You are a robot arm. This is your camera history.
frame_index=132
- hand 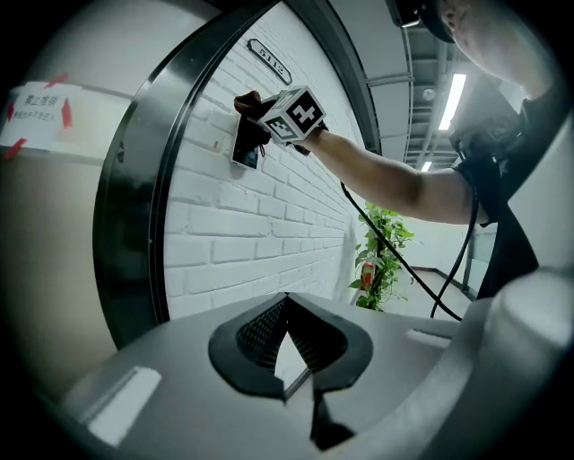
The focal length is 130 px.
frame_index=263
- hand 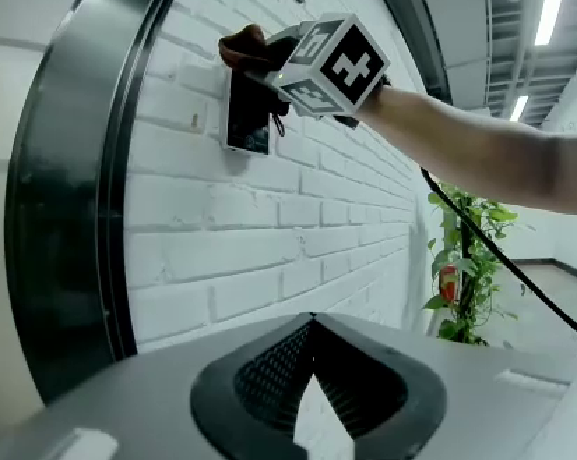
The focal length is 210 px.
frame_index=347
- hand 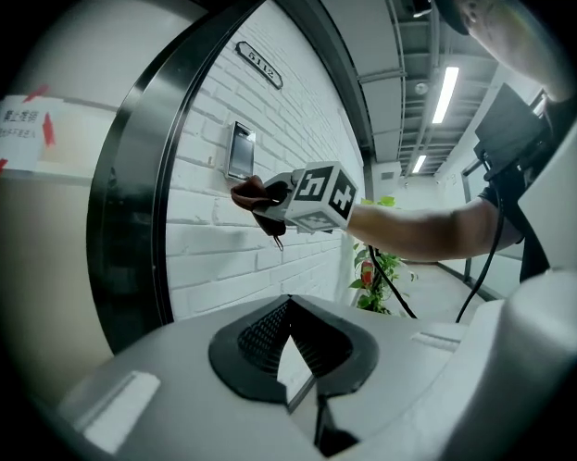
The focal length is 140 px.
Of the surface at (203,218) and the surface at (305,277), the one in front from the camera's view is the surface at (203,218).
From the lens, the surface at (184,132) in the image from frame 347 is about 8 inches away.
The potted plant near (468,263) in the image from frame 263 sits 35 inches from the camera.
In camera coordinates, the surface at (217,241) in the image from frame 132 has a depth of 12 inches.
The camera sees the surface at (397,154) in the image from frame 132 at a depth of 99 inches.
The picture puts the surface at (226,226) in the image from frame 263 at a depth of 12 inches.
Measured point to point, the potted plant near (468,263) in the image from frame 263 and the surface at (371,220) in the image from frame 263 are 30 inches apart.
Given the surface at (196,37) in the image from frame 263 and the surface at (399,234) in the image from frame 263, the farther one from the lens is the surface at (399,234) in the image from frame 263.
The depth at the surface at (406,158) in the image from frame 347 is 116 inches.
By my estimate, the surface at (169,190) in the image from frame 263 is 9 inches from the camera.
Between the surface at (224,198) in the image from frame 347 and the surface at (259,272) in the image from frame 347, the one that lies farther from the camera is the surface at (259,272) in the image from frame 347.
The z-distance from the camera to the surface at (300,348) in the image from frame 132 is 3 inches.
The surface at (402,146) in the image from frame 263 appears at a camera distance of 9 inches.
